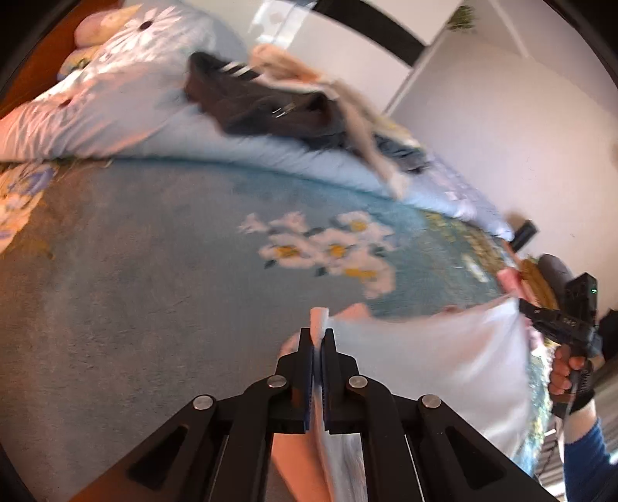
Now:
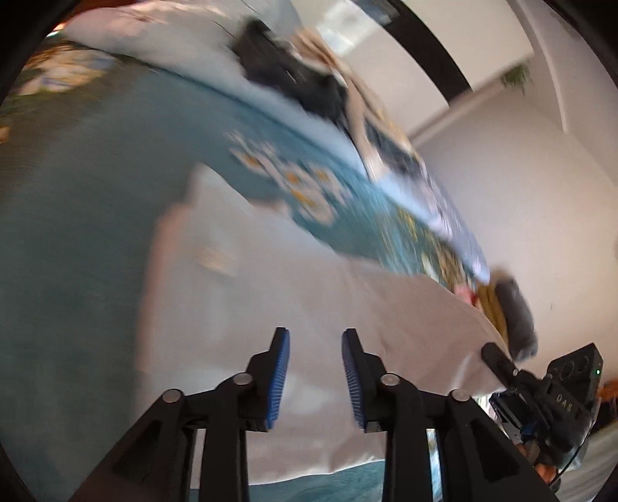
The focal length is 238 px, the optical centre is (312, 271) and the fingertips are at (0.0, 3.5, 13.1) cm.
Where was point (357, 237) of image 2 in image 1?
[418, 284]
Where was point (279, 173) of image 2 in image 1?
[321, 253]
